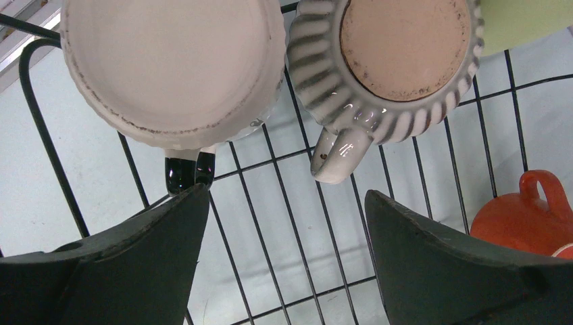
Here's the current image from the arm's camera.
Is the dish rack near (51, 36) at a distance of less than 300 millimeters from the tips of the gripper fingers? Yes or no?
yes
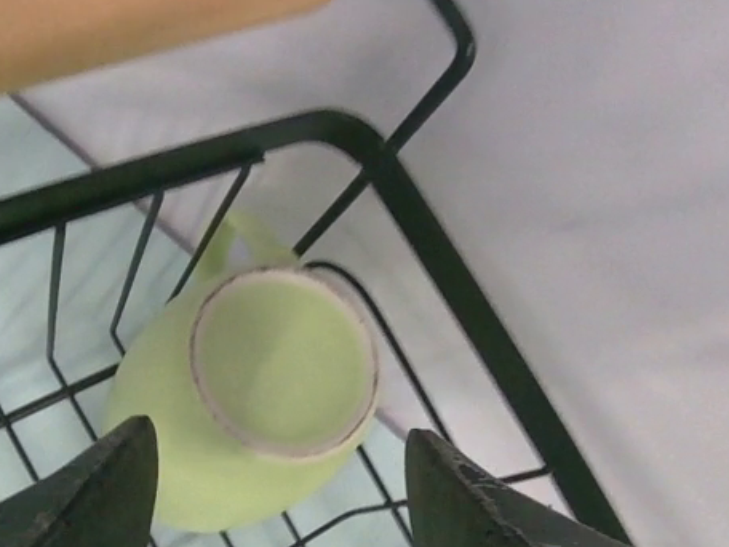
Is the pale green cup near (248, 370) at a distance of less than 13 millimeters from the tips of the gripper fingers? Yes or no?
no
